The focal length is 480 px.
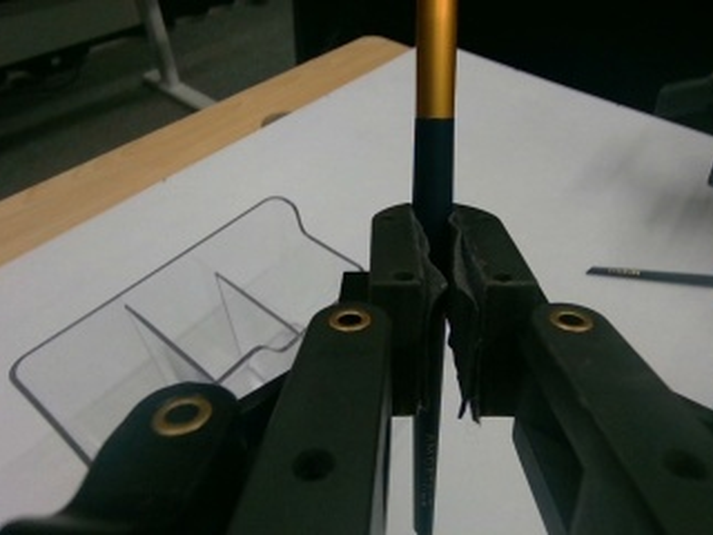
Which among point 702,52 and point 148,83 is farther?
point 148,83

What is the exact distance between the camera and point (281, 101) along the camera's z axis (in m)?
0.538

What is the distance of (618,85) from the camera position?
759 mm

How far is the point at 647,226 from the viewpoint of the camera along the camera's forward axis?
1.241ft

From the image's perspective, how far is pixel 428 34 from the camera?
80mm

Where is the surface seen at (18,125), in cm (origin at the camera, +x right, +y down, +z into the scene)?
(-110.1, -46.4, 166.5)

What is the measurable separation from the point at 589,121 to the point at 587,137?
0.109ft

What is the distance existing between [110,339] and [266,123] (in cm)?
35.3

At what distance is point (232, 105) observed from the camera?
1.745ft

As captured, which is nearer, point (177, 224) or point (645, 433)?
point (645, 433)

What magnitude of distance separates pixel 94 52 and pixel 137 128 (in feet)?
2.161

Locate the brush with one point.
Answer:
(433,168)

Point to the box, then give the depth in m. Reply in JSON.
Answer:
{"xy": [188, 324], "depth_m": 0.232}

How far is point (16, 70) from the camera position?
5.907 feet

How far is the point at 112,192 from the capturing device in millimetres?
428

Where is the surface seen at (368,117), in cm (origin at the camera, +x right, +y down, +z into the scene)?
(1.3, -15.2, 48.9)

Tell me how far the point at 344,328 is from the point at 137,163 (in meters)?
0.446

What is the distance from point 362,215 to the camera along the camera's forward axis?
1.261 ft

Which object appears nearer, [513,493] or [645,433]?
[645,433]
